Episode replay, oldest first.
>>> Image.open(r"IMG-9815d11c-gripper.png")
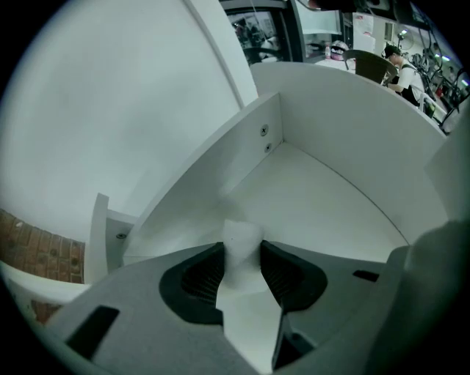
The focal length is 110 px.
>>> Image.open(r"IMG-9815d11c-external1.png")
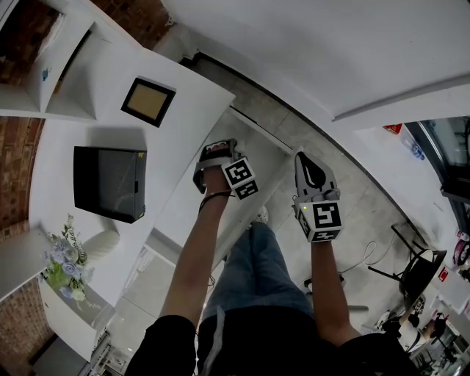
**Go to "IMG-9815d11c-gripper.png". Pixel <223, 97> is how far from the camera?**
About 35.7 cm.

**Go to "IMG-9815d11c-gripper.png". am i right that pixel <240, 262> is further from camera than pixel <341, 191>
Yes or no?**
No.

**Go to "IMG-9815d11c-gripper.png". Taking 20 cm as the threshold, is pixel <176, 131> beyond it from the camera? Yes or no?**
Yes.

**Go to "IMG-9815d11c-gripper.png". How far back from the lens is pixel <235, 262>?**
About 9.2 cm.

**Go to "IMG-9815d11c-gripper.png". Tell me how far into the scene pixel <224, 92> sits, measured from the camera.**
About 34.5 cm.

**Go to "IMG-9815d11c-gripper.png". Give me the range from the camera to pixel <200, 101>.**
About 31.9 cm.

